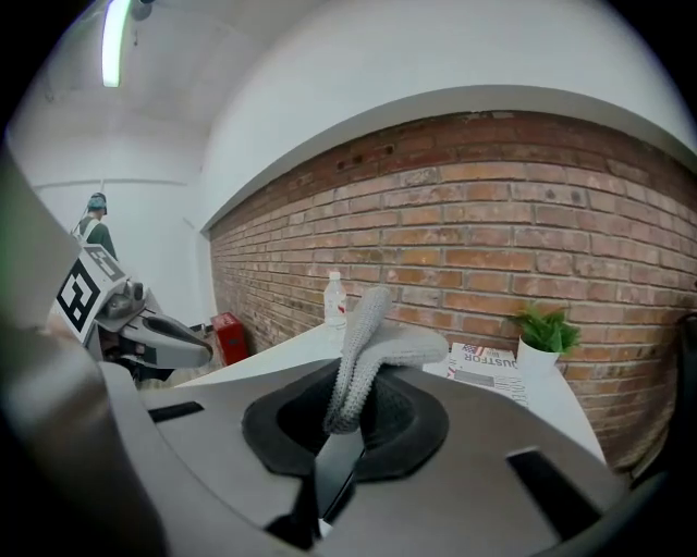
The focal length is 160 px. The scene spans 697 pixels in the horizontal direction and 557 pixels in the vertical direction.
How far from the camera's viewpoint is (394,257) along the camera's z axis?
49.1 centimetres

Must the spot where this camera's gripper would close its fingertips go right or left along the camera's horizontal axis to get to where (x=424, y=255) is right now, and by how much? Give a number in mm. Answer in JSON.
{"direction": "right", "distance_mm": 216}

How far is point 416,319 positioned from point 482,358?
21.3cm

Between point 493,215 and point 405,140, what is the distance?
0.35 m

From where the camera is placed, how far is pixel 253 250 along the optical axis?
3.382 feet

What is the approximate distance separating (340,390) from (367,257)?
488 mm

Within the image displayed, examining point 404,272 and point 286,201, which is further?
point 286,201

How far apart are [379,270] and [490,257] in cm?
32.1

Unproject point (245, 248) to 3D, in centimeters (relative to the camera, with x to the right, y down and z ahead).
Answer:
(-78.9, -21.8, 110.5)

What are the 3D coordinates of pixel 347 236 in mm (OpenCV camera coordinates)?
(-9, -147, 579)

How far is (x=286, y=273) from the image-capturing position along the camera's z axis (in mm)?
815

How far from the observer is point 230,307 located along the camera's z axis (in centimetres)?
153.5

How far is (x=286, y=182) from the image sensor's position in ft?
2.46

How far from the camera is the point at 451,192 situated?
37.5 centimetres

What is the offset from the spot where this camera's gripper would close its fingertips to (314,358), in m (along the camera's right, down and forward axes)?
(-0.095, 0.175, 0.322)

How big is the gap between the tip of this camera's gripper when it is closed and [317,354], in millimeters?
396

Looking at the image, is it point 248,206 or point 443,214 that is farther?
point 248,206

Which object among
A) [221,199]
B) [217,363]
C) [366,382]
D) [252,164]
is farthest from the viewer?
[217,363]

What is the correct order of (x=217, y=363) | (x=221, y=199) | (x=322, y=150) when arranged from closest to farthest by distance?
(x=322, y=150), (x=221, y=199), (x=217, y=363)

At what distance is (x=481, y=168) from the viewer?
316 mm

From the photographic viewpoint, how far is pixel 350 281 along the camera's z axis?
0.59 meters

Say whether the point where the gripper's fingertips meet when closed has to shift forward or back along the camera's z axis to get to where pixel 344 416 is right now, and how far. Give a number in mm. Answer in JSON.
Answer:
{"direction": "back", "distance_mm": 32}

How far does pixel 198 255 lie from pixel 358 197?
8.311 feet

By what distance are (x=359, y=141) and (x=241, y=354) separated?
1617 mm

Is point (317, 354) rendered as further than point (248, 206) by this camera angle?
No

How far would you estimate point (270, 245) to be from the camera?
2.903 feet

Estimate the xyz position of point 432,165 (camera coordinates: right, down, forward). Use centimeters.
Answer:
(23.7, -32.1, 38.9)
